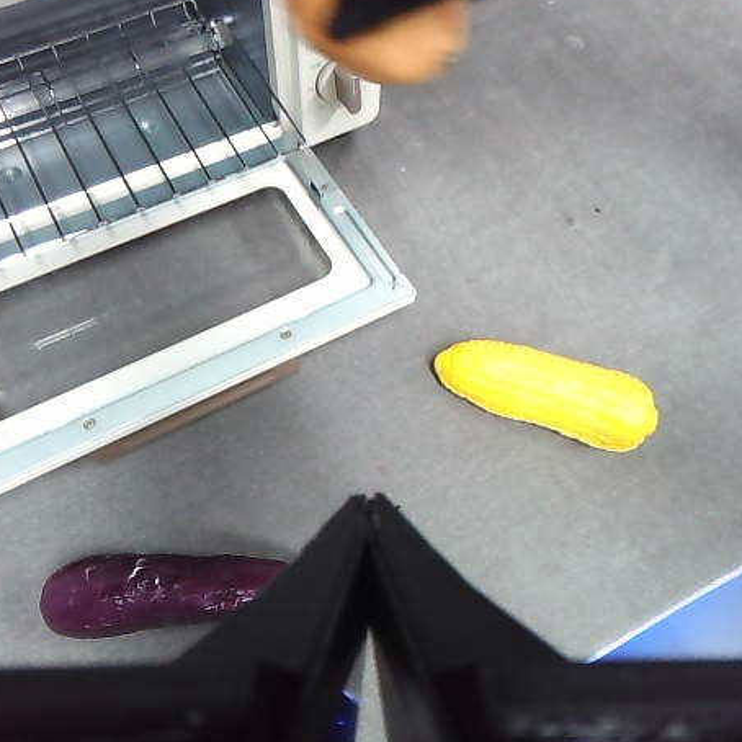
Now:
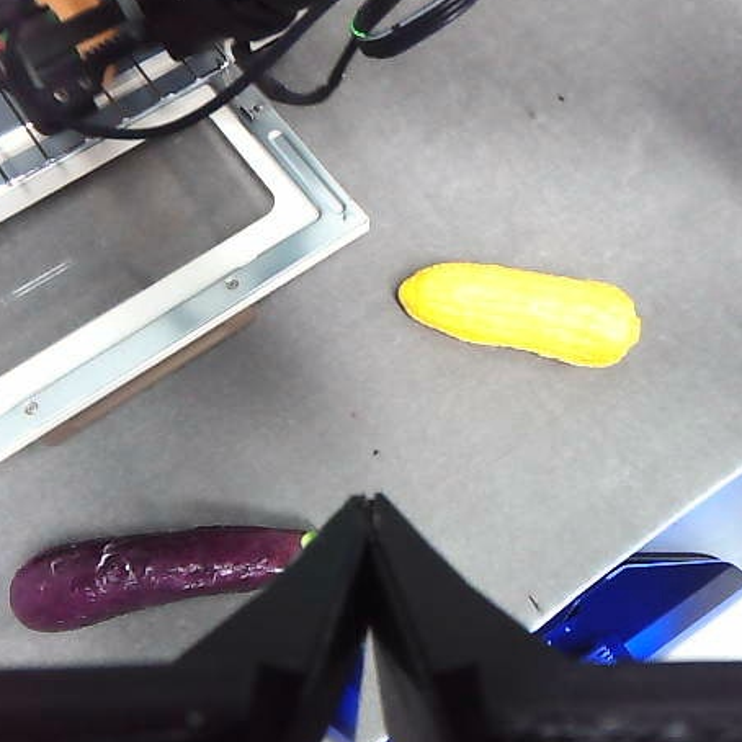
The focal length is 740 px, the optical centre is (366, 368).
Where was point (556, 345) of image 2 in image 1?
[577, 425]
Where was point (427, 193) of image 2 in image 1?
[469, 278]
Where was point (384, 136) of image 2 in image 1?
[435, 224]
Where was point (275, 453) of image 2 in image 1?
[303, 496]
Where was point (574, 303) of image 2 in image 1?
[597, 388]
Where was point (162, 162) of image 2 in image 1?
[233, 225]
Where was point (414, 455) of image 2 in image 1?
[434, 514]
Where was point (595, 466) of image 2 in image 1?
[606, 545]
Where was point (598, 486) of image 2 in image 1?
[608, 564]
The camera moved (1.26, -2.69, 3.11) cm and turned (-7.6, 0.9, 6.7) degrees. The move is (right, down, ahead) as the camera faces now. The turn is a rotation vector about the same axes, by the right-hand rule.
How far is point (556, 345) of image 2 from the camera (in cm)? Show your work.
In image 1: (577, 425)
Lens distortion: small
Corrected for the turn = (577, 425) rotated by (7.6, -0.9, -6.7) degrees = (564, 303)
Parallax in y = 303 − 345 = -42 px
Pixels from centre = 303 − 368 = -65 px
Depth = (focal length × move down − pixels from centre × move ahead) ÷ parallax = (740 × (-2.69) − (-65) × 3.11) ÷ (-42) = (-1990.6 − (-202.15)) ÷ (-42) = -1788.45 ÷ (-42) = 42.6 cm
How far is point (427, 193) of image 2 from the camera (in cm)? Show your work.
In image 1: (469, 278)
Lens distortion: small
Corrected for the turn = (469, 278) rotated by (7.6, -0.9, -6.7) degrees = (442, 165)
Parallax in y = 165 − 193 = -28 px
Pixels from centre = 165 − 368 = -203 px
Depth = (focal length × move down − pixels from centre × move ahead) ÷ parallax = (740 × (-2.69) − (-203) × 3.11) ÷ (-28) = (-1990.6 − (-631.33)) ÷ (-28) = -1359.27 ÷ (-28) = 48.5 cm
